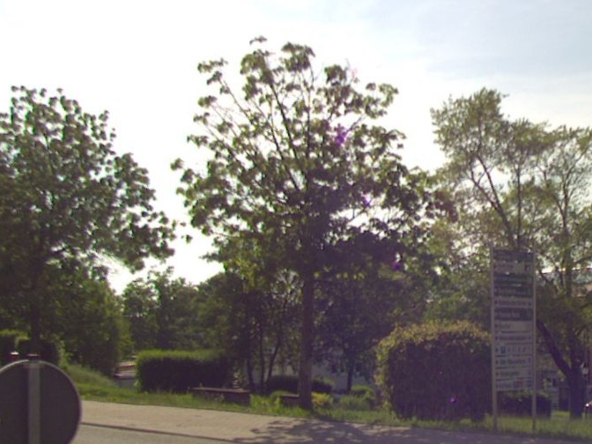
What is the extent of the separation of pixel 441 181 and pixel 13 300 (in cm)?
2200

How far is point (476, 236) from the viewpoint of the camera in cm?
4522

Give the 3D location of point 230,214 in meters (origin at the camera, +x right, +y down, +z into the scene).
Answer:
(-1.02, -0.10, 14.54)

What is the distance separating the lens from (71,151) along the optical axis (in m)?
39.0

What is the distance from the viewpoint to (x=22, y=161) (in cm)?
3792

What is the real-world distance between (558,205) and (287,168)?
33025 millimetres

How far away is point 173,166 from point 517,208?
30.9 meters

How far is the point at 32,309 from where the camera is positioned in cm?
3395

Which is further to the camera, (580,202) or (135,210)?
(580,202)

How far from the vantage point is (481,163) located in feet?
150

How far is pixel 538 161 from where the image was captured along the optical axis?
138 ft

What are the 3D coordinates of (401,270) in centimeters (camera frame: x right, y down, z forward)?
(186, 80, 1533)

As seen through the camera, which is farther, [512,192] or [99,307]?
[512,192]

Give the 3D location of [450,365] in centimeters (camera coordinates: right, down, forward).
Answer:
(300, 268, 1666)

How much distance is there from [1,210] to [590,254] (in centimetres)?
2821

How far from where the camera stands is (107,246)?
126ft

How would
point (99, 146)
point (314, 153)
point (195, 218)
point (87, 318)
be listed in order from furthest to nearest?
1. point (99, 146)
2. point (87, 318)
3. point (314, 153)
4. point (195, 218)

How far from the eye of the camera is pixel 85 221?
3335cm

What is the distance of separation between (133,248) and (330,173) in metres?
22.0

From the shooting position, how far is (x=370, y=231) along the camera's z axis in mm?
15524

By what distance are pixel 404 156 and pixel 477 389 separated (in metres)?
4.80

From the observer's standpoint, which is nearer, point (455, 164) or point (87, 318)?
point (87, 318)

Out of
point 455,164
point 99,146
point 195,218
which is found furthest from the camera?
point 455,164
